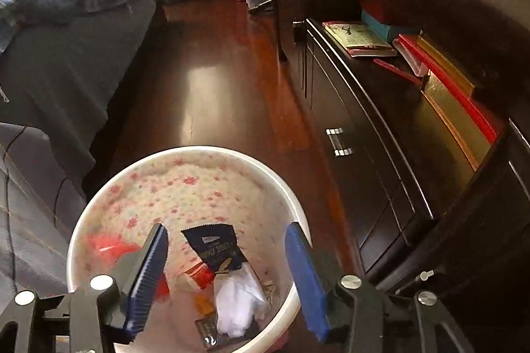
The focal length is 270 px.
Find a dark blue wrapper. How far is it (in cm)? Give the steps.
Position in the image: (214, 249)
Edges: (197, 254), (237, 239)
Size in pixels = √((237 - 197)² + (254 - 239)²) = 43 px
Physical size ≈ 6.4 cm
Distance from the camera = focal length · physical size / size in pixels = 270 · 6.4 / 43 = 40.2 cm
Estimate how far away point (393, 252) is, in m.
0.333
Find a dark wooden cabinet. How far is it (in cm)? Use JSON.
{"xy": [408, 120], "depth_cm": 34.7}
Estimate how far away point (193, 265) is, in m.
0.404
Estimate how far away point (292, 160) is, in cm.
80.8
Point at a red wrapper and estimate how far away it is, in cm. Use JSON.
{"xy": [109, 245], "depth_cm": 26.8}
